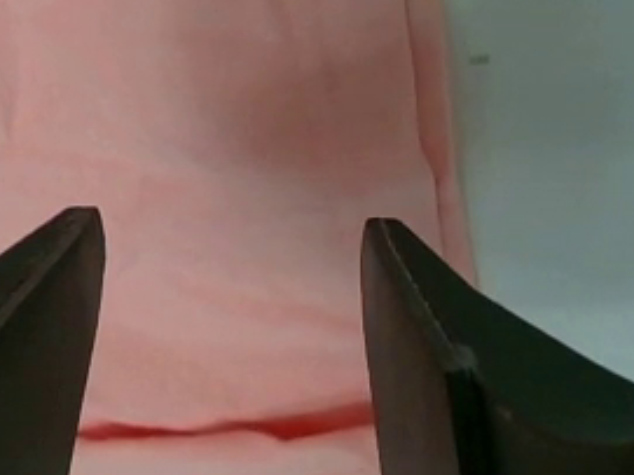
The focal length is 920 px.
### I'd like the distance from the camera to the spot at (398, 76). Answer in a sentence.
It's 19.5 cm away.

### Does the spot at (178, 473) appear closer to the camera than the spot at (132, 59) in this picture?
No.

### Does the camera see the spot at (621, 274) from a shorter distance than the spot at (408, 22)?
No.

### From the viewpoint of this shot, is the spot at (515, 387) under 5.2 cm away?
No.

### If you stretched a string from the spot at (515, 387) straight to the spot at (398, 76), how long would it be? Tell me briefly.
12.3 cm or so.

